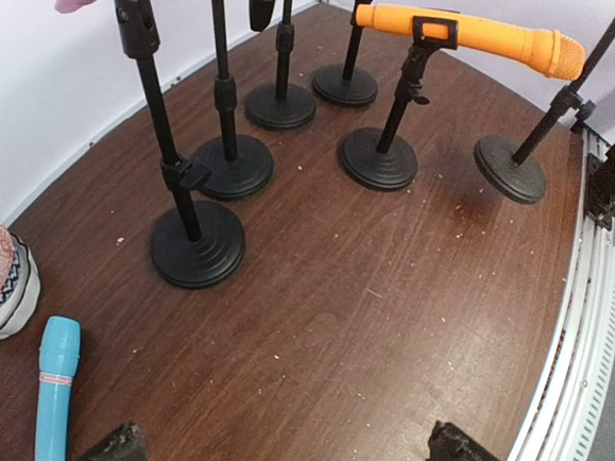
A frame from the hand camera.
1. With a gradient filter shading the upper part of the frame, which of the blue microphone at (x=58, y=353) or the orange microphone at (x=549, y=52) receives heavier shading?
a. the blue microphone b. the orange microphone
b. the orange microphone
2. In a left-right flipped copy of this picture, which side would the blue microphone at (x=58, y=353) be on relative to the orange microphone at (x=549, y=52), right or left?
a. left b. right
b. right
3. If the wrist turned the camera away from the blue microphone at (x=58, y=353), would it be turning left or right?
a. left b. right
b. right
4. Suppose a fan blew on the orange microphone at (x=549, y=52) from the side that faces the centre of the picture. Which way would it get pushed, left or right?
a. right b. left
a. right
5. If you index the photo as a matrix with rows counted from the top, does the blue microphone at (x=58, y=353) sit in an earlier row than the orange microphone at (x=549, y=52)?
a. no b. yes
a. no
